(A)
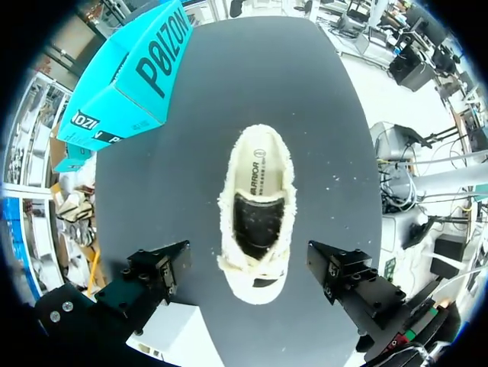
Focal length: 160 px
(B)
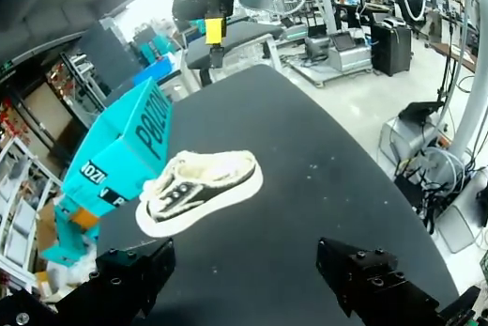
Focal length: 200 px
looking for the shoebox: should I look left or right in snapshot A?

Left

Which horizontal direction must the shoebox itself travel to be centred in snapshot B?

Right

